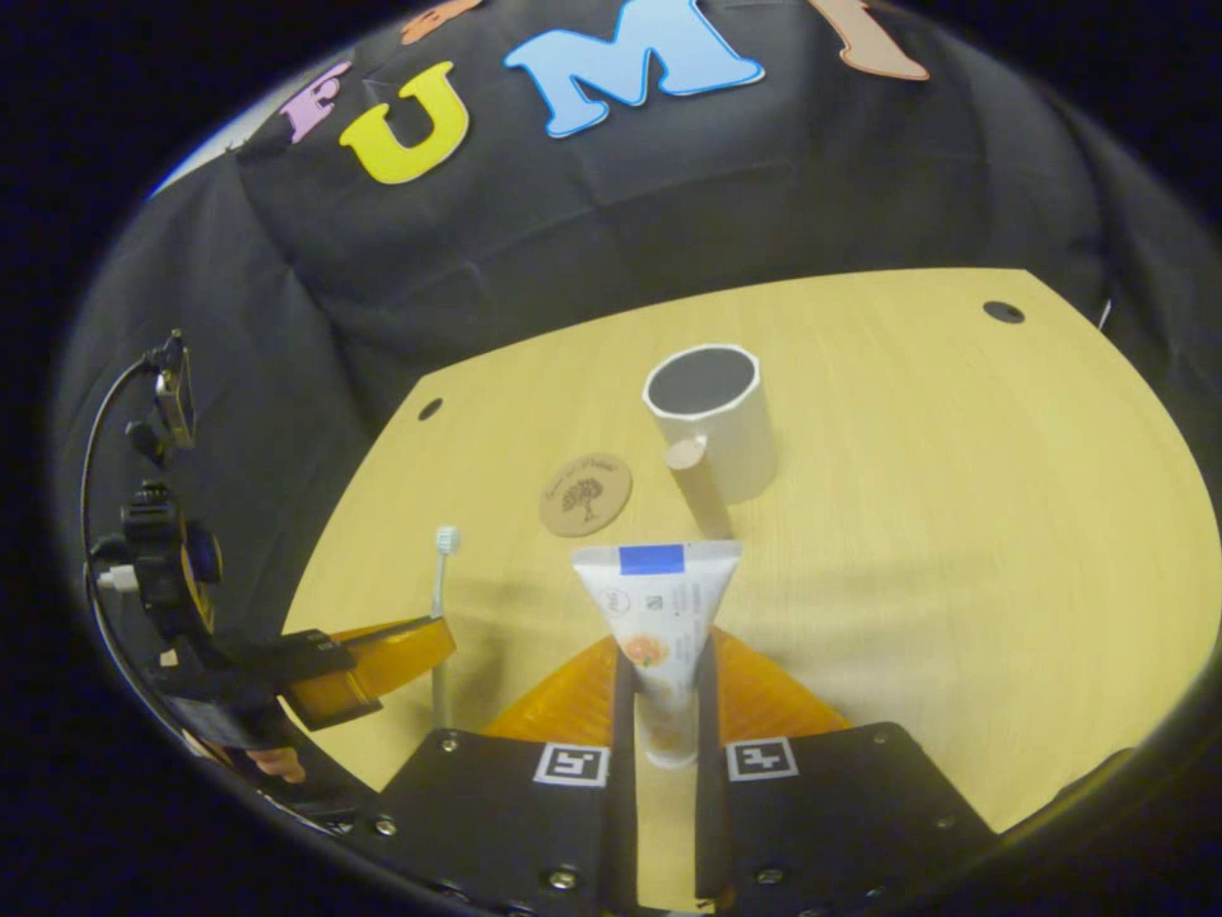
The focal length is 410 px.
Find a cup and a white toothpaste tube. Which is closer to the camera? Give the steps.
Cup: at (703, 386), depth ~ 30.5 cm
White toothpaste tube: at (657, 583), depth ~ 12.2 cm
Comparison: 12.2 < 30.5
Closer to the camera: white toothpaste tube
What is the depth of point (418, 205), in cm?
50.8
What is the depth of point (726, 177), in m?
0.442
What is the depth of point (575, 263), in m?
0.612
